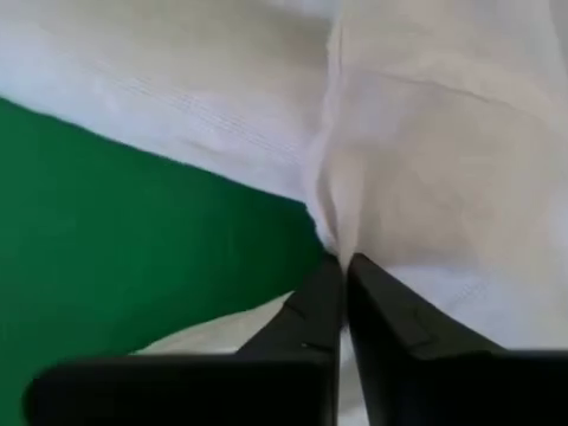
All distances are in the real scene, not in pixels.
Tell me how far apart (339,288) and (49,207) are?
92 millimetres

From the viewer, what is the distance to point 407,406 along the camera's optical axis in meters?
0.060

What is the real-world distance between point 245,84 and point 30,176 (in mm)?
70

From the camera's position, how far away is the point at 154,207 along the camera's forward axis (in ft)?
0.396

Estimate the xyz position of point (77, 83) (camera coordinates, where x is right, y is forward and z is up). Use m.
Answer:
(-0.059, 0.111, 0.037)

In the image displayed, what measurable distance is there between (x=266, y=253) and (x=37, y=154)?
7.5 centimetres

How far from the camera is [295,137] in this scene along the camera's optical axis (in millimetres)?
115

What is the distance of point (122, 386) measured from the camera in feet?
0.118

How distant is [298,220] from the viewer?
124mm

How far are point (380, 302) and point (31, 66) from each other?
113mm

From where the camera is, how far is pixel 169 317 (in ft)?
0.398

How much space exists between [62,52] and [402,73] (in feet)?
0.326

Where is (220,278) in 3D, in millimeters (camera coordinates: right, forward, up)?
(-20, 122, -21)

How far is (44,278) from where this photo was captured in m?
0.119

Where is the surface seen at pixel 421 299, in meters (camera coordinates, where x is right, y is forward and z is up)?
(0.027, 0.075, -0.017)

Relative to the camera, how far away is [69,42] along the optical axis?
0.110 meters

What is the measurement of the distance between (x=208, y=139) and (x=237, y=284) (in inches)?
1.80

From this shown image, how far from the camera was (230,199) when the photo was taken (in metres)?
0.123
